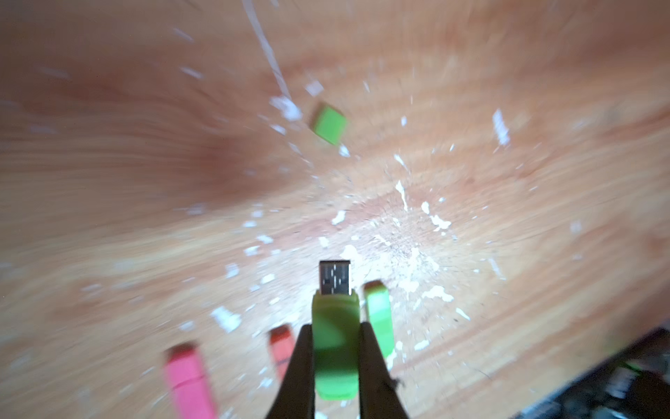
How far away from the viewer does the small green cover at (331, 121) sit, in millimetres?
156mm

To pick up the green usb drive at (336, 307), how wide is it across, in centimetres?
1.7cm

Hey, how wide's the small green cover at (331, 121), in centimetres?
1.9cm

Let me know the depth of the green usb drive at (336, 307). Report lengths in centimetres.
8.6cm

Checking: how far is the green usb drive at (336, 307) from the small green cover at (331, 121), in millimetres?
111mm

